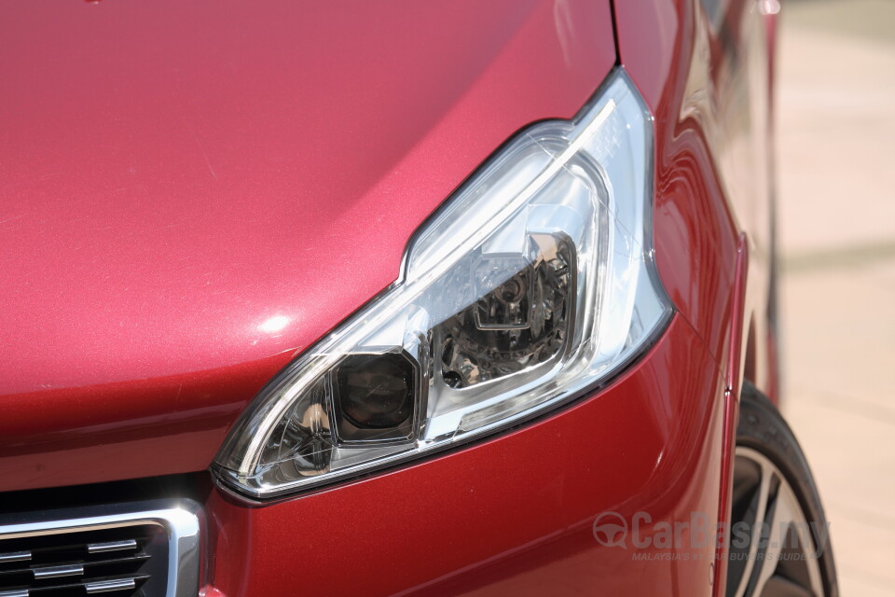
**Question:** What's the distance to the headlight lens from the camera position, in m? Round it.
**Answer:** 1.3 m

**Question:** Quick sanity check: the point at [654, 509] more than 0.6 m out from the camera? (Y/N)
**Answer:** Y

**Question:** Guess how far the point at [399, 141] is from the lens. I need it in m. Round it.
**Answer:** 1.3 m

**Question:** Would the point at [342, 499] be more than 3 m from the camera in this shot? (Y/N)
**Answer:** N

**Question:** Can you estimate how far the point at [457, 73] is from the headlight lens located at [479, 312], in m? Round it.
**Answer:** 0.2 m

**Question:** camera to the point at [457, 73] distance pls
I need it in m. Round it.
**Answer:** 1.4 m

